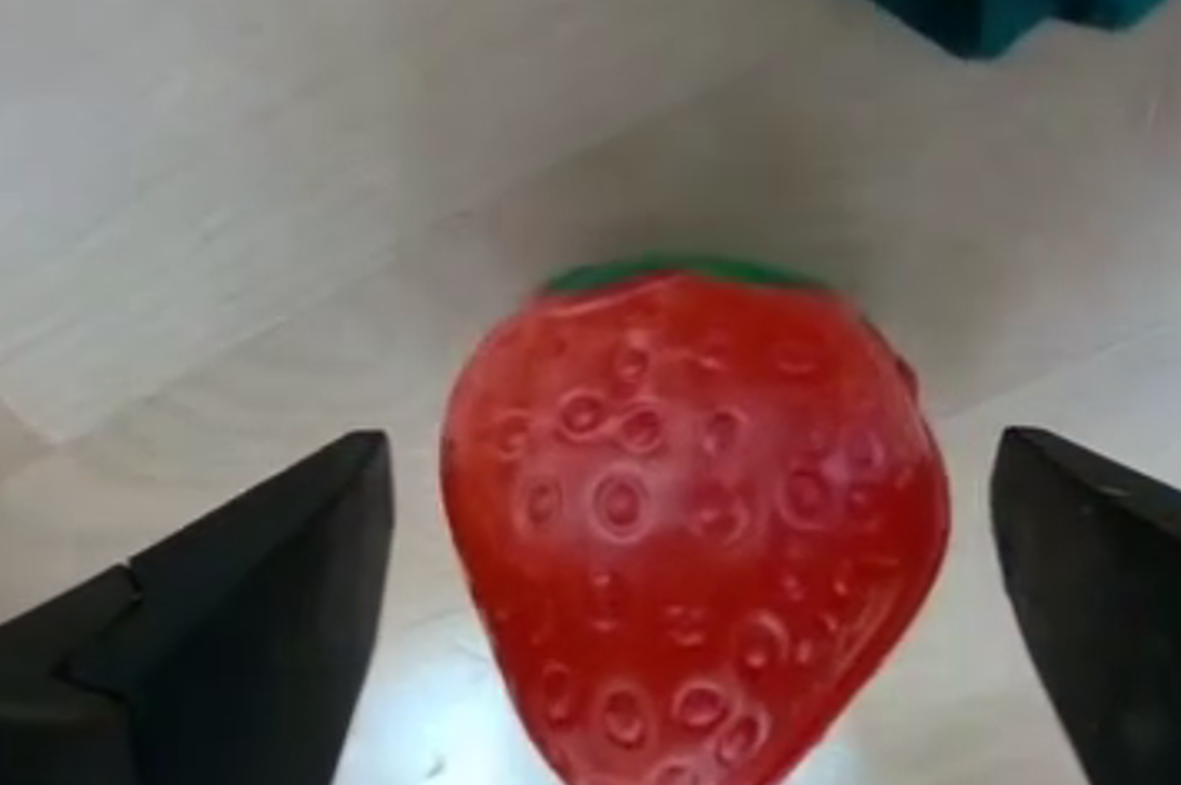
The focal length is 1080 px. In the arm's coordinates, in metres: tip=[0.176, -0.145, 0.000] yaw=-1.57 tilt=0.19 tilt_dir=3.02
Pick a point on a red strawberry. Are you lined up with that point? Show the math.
Red strawberry: pixel (693, 460)
Spot straight below the gripper: (665, 474)
Offset right in the picture ≈ 0.001 m
Offset up in the picture ≈ 0.019 m
Picture right, in the arm's axes = (cos(yaw), sin(yaw)) = (cos(-1.57), sin(-1.57)) = (0.001, -1.000)
Picture up, in the arm's axes = (-sin(yaw), cos(yaw)) = (1.000, 0.001)
Move = offset right × picture right + offset up × picture up = 0.001 × (0.001, -1.000) + 0.019 × (1.000, 0.001) = (0.019, -0.001) m
Goal = tip + move = (0.176, -0.145) + (0.019, -0.001) = (0.195, -0.146) m
Distance to move = √(0.019² + (-0.001)²) = 0.019 m
Lined up (within 0.02 m)? 0.019 < 0.02, so yes
